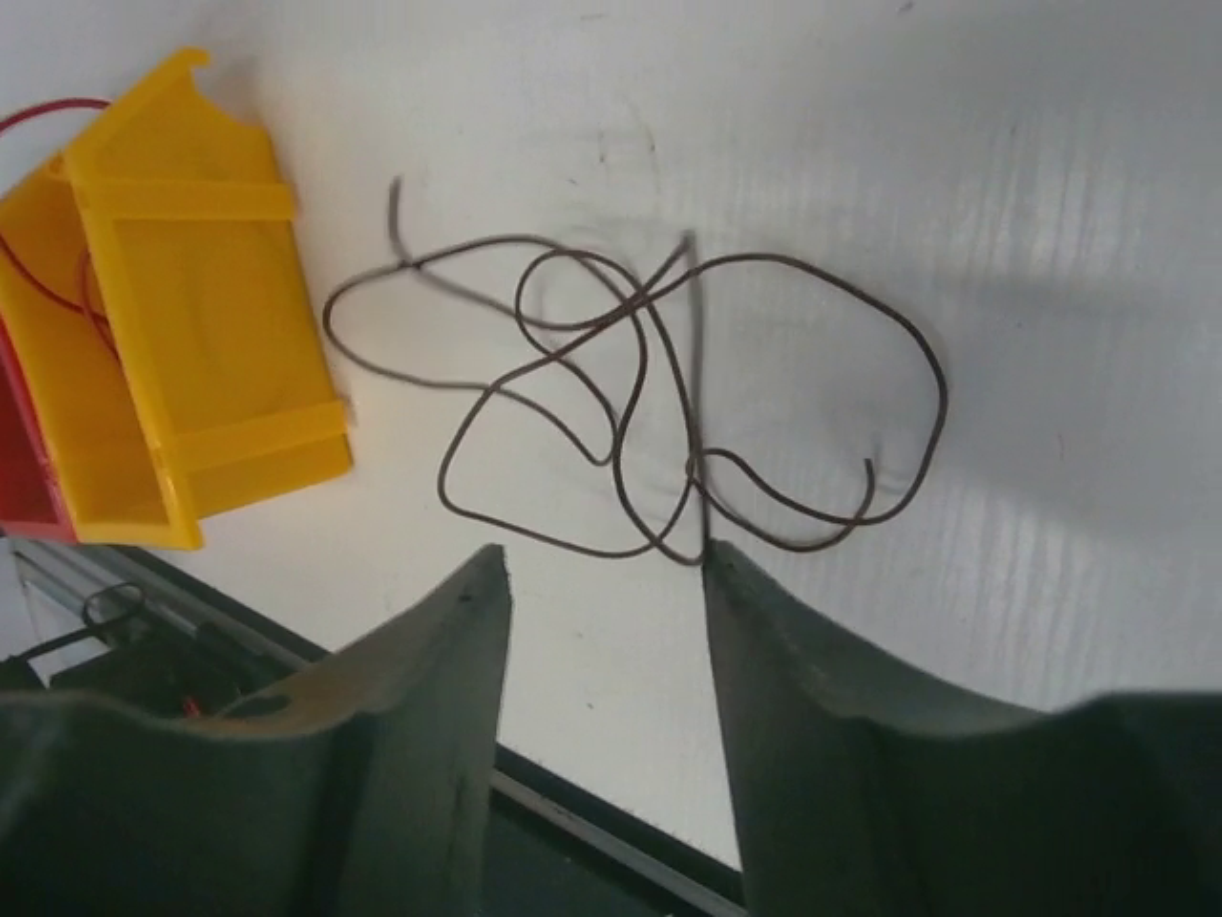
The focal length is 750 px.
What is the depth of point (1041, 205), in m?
0.155
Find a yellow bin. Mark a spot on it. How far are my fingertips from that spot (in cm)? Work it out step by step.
Where the fingertips would meet: pixel (606, 556), depth ≈ 14.9 cm
Yellow bin: pixel (214, 415), depth ≈ 27.5 cm
Ahead = object depth - fingertip depth = 27.5 - 14.9 = 12.6 cm
Right of the fingertips ≈ -14.7 cm
Down from the fingertips ≈ -3.7 cm
Total distance = √(ahead² + right² + down²) = √(12.6² + (-14.7)² + (-3.7)²) = 19.7 cm
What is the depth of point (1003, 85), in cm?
15.4
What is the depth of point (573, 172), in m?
0.221
